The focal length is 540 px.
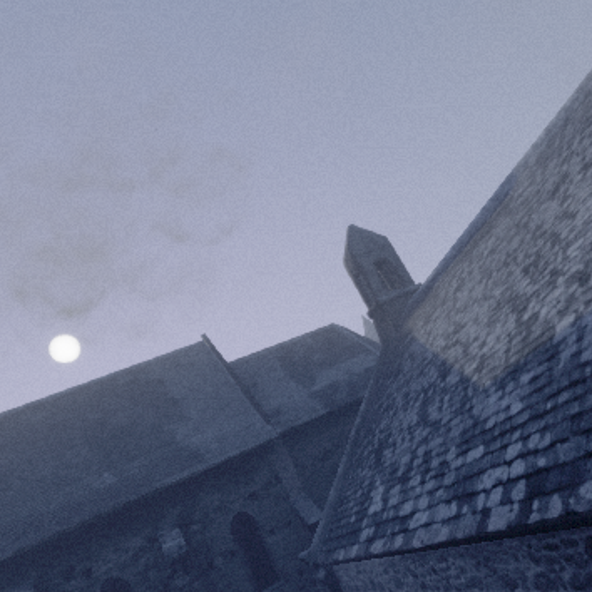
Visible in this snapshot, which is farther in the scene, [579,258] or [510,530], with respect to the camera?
[579,258]

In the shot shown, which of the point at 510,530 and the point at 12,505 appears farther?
the point at 12,505

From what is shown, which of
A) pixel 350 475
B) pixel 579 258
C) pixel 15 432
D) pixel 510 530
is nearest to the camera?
pixel 510 530

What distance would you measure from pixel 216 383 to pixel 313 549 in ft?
27.5

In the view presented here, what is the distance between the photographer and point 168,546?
1630 cm

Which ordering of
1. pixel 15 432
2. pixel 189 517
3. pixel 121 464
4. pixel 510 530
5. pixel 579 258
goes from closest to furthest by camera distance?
pixel 510 530 < pixel 579 258 < pixel 189 517 < pixel 121 464 < pixel 15 432

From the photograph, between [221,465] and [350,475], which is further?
[221,465]

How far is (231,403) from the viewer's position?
68.7 ft

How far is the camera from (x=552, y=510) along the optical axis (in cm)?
552

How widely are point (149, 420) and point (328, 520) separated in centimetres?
824

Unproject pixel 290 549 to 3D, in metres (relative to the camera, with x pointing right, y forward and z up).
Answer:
(-0.16, 17.46, -8.58)

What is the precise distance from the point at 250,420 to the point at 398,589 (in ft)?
33.1

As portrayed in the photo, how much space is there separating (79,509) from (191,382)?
6736 mm

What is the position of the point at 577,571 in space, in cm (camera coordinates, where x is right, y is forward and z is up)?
(318, 562, -310)

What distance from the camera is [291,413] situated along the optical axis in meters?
20.4

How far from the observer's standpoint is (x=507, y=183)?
13291mm

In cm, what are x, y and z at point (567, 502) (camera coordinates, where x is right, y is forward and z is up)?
(288, 534, -219)

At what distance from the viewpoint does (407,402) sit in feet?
44.0

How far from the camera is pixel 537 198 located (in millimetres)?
10678

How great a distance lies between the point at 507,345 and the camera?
8718mm

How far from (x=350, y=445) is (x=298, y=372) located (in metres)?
5.94

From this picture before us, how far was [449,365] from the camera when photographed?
11.3m

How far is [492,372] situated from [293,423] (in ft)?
38.8
